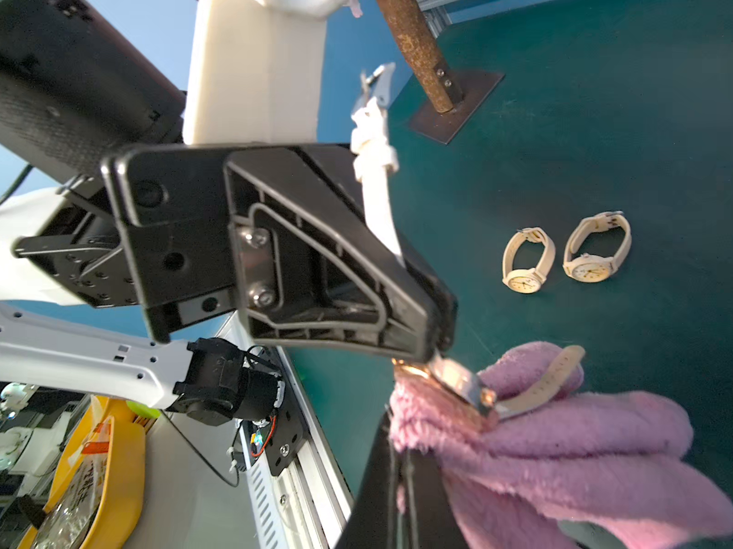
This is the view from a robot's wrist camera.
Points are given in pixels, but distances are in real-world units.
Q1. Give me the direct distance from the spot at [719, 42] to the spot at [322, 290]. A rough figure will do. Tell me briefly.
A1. Best guess: 20 in.

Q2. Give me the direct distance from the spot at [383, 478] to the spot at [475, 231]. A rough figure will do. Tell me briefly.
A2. Best guess: 14 in.

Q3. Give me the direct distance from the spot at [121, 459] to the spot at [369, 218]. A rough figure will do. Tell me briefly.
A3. Best guess: 33 in.

